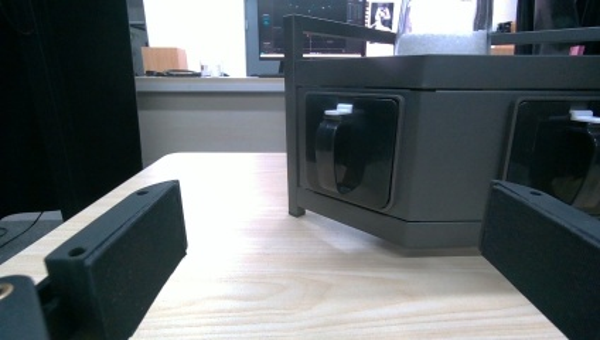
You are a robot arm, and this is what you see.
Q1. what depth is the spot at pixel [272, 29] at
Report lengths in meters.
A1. Close to 1.780 m.

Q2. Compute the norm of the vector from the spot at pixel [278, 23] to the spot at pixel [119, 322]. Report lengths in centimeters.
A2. Roughly 191.8 cm in a straight line.

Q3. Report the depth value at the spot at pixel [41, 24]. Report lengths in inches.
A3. Approximately 44.6 in.

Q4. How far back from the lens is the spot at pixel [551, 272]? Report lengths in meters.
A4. Depth: 0.065 m.

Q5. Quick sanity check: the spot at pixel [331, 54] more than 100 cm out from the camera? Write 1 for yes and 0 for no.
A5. 1

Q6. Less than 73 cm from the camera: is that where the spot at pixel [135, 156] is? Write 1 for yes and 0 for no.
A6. 0

